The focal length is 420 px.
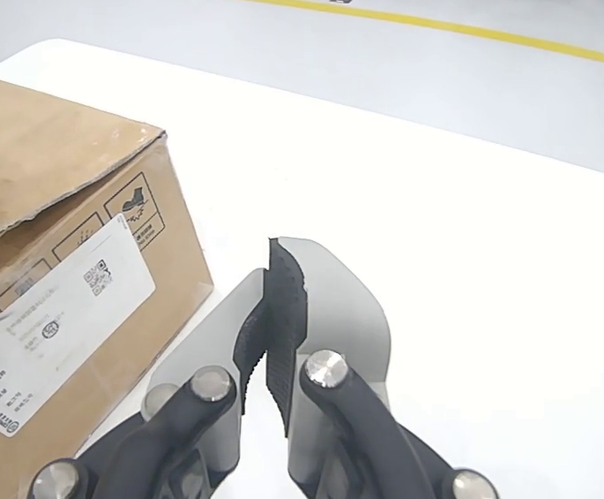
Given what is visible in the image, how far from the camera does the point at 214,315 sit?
0.106 m

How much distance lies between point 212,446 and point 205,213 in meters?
0.385

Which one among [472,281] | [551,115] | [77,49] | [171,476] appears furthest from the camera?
[551,115]

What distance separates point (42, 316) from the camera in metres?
0.224

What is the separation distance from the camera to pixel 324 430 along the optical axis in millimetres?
81

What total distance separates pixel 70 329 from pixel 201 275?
0.121m

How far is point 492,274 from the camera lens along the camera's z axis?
37.9 centimetres

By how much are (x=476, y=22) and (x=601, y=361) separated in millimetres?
2154

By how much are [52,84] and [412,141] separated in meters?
0.566

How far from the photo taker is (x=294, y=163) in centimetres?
49.2

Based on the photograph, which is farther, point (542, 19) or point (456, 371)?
point (542, 19)

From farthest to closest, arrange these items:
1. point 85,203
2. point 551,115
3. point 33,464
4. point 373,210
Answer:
1. point 551,115
2. point 373,210
3. point 33,464
4. point 85,203

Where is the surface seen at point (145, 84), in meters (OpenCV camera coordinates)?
(-0.241, -0.247, 0.635)

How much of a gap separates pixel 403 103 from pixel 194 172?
52.55 inches

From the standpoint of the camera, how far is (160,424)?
7.4 cm

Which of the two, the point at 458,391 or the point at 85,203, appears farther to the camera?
the point at 458,391

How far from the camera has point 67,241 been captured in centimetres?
22.1

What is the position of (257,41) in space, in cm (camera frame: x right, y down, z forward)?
(-23.0, -98.2, 204.1)

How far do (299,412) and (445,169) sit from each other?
0.433 metres

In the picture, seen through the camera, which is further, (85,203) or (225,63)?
(225,63)

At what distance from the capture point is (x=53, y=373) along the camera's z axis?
24.4cm

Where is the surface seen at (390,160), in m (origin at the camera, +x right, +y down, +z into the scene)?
(0.095, -0.097, 0.487)

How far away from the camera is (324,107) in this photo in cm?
56.5
